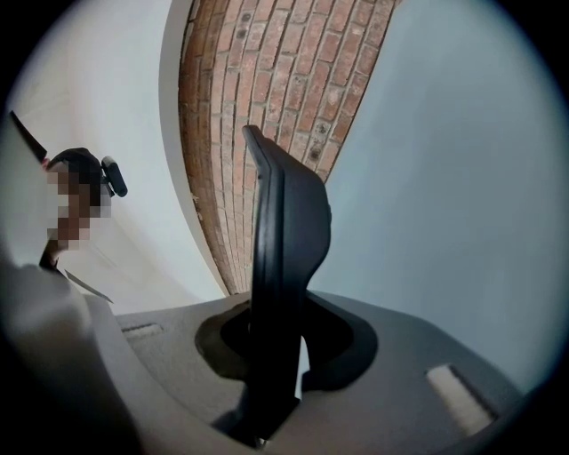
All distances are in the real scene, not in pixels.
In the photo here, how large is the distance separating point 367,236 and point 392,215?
0.059 metres

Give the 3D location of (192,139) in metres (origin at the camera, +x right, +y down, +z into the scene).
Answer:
(-0.428, -0.383, 0.470)

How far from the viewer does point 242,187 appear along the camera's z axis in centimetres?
62.0

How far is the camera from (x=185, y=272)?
4.716 feet

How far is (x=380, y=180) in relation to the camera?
0.653 ft

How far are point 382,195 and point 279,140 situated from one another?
1.352 feet

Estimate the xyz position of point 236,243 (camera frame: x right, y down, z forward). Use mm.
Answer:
(-384, 143, 967)

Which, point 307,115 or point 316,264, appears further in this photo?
point 307,115

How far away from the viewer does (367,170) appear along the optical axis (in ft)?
0.798

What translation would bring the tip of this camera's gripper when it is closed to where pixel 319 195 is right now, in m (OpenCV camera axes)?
(0.028, -0.073, -0.017)

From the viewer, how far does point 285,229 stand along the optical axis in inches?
3.17

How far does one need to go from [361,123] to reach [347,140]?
3.48 inches

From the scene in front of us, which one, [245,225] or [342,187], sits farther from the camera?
[245,225]

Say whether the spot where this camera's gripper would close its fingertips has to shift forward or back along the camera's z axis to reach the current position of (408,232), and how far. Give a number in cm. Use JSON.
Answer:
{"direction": "forward", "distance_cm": 2.0}

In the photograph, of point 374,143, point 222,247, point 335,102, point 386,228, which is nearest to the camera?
point 386,228

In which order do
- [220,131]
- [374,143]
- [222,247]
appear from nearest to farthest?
[374,143] < [220,131] < [222,247]

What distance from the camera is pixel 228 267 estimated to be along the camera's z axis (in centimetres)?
132.6

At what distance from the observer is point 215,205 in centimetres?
73.2

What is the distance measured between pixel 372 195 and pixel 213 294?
2.545 metres

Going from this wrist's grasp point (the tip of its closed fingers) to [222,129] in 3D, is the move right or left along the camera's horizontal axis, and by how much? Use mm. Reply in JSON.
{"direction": "left", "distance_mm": 252}

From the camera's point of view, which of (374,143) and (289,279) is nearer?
(289,279)

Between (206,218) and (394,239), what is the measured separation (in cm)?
96.2

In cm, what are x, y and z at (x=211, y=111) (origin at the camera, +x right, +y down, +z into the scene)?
(-29.8, -43.7, 38.9)

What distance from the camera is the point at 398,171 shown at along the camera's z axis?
156 millimetres

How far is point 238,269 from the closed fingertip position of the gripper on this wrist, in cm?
136.5

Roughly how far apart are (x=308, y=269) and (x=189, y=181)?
82.9 cm

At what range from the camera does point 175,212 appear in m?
0.627
